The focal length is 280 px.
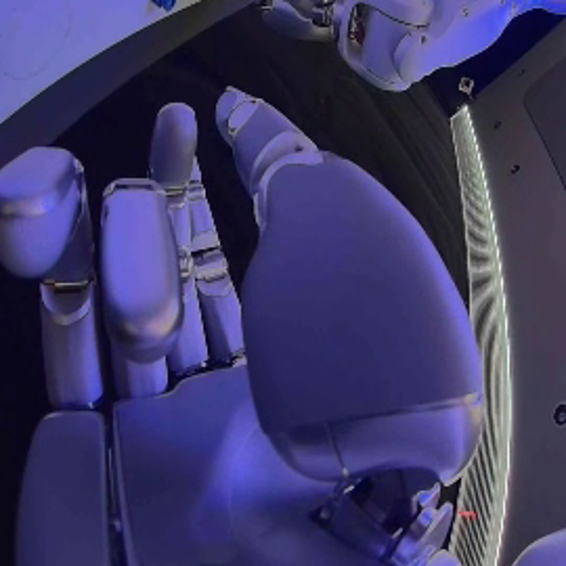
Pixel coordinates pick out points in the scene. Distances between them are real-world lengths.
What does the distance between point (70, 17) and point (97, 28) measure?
0.040m

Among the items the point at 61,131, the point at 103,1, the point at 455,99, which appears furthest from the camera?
the point at 455,99

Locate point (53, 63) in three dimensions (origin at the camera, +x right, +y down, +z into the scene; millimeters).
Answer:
(-185, -131, 148)

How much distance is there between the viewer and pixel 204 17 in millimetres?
349

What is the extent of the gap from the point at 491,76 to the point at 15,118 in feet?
10.855

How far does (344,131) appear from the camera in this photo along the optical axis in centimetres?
115.0

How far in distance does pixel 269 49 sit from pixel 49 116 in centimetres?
103.0

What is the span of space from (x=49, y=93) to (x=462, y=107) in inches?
125.30

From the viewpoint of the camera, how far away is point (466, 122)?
2162mm

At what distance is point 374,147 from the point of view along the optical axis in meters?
1.257

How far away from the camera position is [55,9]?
0.113m

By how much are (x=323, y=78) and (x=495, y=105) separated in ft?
6.410

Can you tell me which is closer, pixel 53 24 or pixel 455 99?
pixel 53 24

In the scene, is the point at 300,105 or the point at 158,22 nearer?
the point at 158,22

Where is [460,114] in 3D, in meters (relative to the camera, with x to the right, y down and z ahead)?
(1.786, -1.216, 2.268)

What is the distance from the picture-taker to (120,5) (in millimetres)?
170

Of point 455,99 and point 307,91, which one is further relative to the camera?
point 455,99

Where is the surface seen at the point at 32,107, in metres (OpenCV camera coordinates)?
(-0.226, -0.114, 0.168)

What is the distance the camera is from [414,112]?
5.703 feet

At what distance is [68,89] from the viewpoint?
19.8 centimetres

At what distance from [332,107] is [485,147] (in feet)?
5.348

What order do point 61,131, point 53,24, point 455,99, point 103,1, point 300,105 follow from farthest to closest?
point 455,99 > point 300,105 > point 61,131 > point 103,1 > point 53,24

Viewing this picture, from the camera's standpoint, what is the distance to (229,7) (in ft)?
1.305
